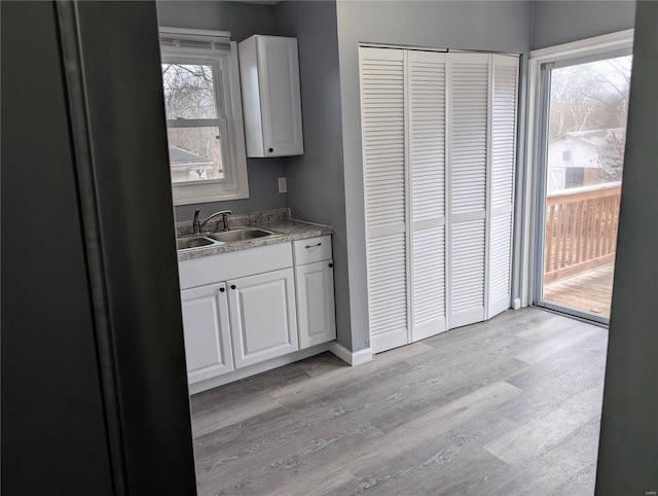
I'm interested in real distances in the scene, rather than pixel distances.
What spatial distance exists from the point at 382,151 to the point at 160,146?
2925 millimetres

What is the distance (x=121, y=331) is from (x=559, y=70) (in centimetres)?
423

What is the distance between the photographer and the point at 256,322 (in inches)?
126

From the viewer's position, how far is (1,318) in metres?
0.45

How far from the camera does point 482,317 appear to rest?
161 inches

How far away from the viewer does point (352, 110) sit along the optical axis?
3133 millimetres

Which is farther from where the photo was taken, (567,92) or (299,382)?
(567,92)

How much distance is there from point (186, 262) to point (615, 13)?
10.7ft

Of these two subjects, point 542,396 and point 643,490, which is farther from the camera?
point 542,396

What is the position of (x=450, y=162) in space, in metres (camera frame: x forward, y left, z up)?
(3.64, -0.89, 0.63)

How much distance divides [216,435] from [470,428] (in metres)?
1.34

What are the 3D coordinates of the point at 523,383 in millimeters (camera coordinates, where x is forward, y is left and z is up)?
(3061, -1196, -830)

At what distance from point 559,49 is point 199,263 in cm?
305

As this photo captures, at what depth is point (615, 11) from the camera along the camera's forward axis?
11.0 ft

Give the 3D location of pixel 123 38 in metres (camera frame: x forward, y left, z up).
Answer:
(0.47, 0.19, 0.20)

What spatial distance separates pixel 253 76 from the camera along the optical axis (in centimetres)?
335

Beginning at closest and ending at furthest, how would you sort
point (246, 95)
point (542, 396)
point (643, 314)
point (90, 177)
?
point (90, 177) < point (643, 314) < point (542, 396) < point (246, 95)

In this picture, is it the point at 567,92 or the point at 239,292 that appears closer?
the point at 239,292

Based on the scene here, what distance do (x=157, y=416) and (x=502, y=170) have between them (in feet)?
12.6

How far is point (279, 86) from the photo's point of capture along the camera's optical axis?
335 cm

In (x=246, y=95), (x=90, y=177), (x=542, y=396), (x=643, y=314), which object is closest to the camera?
(x=90, y=177)

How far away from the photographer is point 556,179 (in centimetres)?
412

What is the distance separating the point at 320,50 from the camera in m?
3.17
